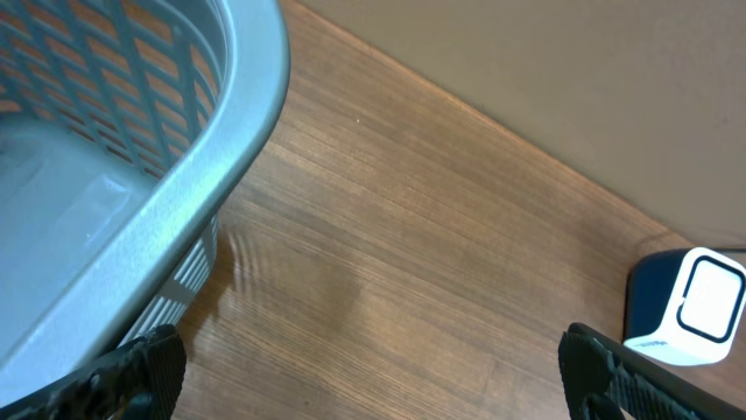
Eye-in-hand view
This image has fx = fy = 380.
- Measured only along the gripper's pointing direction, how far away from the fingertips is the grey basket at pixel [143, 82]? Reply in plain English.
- In the gripper's forward direction, the gap from the tips to the grey basket at pixel [143, 82] measures 15.0 centimeters.
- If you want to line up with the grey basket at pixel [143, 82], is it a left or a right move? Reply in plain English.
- From the hand's current position, the grey basket at pixel [143, 82] is to the left.
